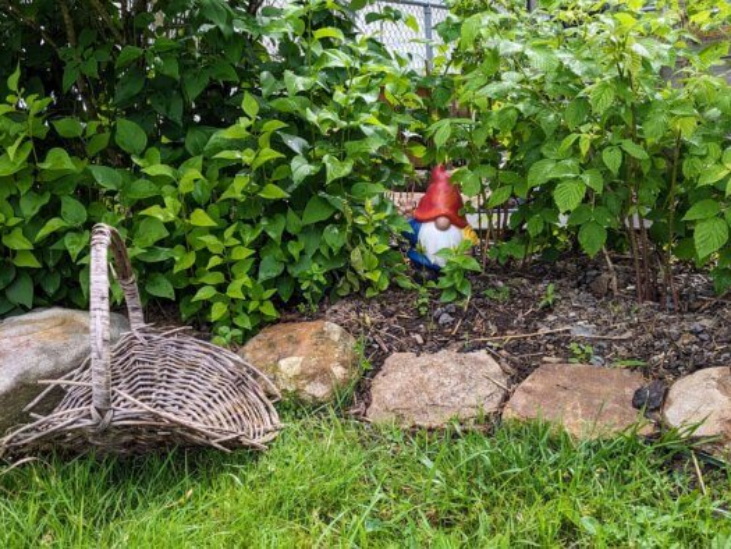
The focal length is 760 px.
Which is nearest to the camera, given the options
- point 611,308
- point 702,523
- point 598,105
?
point 702,523

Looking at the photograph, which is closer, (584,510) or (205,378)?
(584,510)

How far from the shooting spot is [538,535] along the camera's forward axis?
172 centimetres

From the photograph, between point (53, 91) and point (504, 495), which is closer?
point (504, 495)

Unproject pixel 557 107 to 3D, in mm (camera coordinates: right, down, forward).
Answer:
(597, -518, 2363)

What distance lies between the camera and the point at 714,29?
2.61 m

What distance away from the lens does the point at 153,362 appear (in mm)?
2225

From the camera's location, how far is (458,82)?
2.73 meters

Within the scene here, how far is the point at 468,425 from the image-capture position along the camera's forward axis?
84.2 inches

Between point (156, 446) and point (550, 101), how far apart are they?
1582 millimetres

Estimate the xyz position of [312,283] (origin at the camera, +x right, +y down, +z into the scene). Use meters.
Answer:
(-0.19, 0.03, 2.65)

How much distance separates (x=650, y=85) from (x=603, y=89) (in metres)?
0.20

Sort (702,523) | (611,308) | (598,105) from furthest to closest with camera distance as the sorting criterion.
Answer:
(611,308) → (598,105) → (702,523)

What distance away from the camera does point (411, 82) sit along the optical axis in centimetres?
283

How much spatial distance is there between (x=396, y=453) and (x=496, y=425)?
0.29 m

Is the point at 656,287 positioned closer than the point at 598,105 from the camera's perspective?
No

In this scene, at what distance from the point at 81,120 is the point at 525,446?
2050 mm

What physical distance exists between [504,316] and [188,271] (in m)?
1.11

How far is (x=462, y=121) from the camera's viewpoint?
101 inches

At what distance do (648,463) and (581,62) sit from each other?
1.11 meters

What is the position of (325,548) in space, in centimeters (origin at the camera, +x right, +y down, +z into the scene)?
(-9, 63, 174)

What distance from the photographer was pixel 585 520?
5.68 ft

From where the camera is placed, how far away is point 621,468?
191 cm
